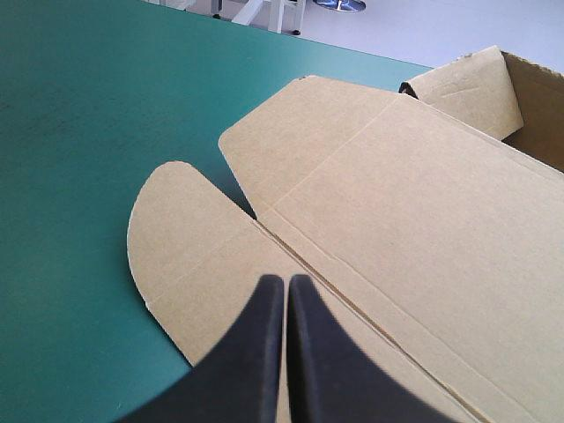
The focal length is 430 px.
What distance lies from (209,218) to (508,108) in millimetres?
313

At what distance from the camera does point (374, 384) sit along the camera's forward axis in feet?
0.231

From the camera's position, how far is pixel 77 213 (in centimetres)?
36.2

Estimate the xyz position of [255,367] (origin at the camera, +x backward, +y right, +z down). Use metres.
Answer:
(-0.075, -0.004, 0.030)

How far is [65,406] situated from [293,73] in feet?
1.602

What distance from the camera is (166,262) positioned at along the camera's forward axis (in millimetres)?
324

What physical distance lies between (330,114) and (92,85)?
297mm

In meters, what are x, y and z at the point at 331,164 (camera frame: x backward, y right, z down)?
(-0.362, 0.042, -0.022)

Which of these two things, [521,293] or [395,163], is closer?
[521,293]

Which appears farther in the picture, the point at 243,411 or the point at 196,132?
the point at 196,132

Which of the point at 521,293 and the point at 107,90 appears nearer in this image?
the point at 521,293

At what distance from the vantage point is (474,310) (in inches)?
10.74

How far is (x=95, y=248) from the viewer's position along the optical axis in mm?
337

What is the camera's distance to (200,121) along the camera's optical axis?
49.3 cm

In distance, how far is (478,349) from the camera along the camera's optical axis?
0.258 meters

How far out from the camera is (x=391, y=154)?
358mm

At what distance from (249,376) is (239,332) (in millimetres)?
16
